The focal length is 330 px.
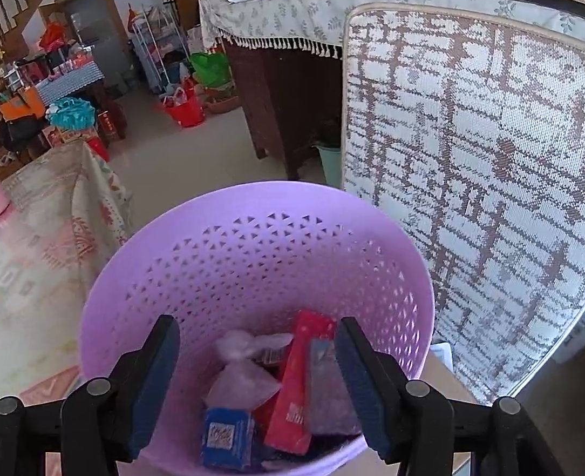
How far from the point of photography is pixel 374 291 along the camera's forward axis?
0.25 metres

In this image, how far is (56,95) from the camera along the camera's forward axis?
2.10 metres

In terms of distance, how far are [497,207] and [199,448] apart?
362 millimetres

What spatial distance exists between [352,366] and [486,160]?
0.30 meters

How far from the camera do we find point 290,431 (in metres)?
0.24

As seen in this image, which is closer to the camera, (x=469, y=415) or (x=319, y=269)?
(x=469, y=415)

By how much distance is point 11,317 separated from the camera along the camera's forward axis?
0.22 meters

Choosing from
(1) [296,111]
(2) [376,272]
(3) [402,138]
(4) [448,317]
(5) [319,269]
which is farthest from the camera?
(1) [296,111]

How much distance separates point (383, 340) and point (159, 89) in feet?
13.13

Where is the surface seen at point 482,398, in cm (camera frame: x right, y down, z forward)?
(29.1, 23.7, 39.7)

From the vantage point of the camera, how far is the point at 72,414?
0.06m

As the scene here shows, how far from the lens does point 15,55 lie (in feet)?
6.38

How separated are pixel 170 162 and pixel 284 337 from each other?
6.673 feet

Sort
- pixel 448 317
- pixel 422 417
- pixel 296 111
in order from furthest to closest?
pixel 296 111 > pixel 448 317 > pixel 422 417

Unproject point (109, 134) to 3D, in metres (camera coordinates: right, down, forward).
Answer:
(-1.634, -0.949, 2.569)

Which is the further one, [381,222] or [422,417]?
[381,222]

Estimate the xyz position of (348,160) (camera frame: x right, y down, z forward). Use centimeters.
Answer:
(8.7, -11.8, 49.8)

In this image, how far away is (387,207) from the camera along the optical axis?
0.46 meters

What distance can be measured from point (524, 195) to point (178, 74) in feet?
12.82

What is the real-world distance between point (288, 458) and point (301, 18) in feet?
3.40

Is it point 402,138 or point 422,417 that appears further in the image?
point 402,138

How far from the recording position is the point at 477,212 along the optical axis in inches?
13.10

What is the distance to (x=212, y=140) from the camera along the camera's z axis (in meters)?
2.19
